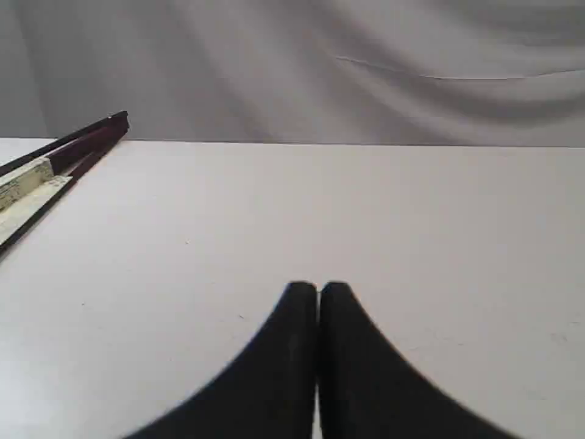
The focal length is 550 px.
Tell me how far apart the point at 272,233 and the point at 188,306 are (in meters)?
0.114

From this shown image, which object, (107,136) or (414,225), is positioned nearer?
(414,225)

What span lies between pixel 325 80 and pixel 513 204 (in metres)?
0.590

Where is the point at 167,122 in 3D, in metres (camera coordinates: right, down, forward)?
(-0.260, -0.202, 1.169)

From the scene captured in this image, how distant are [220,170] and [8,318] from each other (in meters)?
0.266

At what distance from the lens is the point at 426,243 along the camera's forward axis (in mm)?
494

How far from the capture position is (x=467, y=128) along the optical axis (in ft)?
3.509

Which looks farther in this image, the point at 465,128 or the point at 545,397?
the point at 465,128

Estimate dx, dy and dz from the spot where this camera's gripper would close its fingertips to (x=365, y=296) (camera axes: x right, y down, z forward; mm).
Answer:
(51, 37, 314)

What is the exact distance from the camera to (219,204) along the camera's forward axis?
55.5 centimetres

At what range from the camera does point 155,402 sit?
0.357 m

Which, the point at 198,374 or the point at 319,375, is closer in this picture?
the point at 319,375

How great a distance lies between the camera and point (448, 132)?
42.46 inches

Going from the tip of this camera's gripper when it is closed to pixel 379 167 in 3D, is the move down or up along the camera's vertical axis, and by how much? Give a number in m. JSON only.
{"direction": "up", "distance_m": 0.081}

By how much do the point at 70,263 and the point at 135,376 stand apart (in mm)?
147

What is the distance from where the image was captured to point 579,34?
95.0 centimetres

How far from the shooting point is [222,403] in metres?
0.071

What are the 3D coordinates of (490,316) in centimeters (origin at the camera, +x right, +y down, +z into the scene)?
(14.8, 7.2, 41.5)

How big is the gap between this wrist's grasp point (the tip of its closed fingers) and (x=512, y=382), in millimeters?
289

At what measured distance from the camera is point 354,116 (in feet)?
3.586

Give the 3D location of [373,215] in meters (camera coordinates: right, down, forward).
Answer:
(0.078, -0.004, 0.535)

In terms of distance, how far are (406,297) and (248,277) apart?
127 mm

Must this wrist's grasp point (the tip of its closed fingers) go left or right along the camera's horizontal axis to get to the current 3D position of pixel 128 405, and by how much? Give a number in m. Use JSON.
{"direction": "left", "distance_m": 0.106}

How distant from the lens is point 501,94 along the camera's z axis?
102.5 centimetres

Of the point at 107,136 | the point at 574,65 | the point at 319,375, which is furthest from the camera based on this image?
the point at 574,65

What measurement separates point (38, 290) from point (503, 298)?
0.361 m

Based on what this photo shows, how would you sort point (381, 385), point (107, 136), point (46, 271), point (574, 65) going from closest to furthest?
1. point (381, 385)
2. point (46, 271)
3. point (107, 136)
4. point (574, 65)
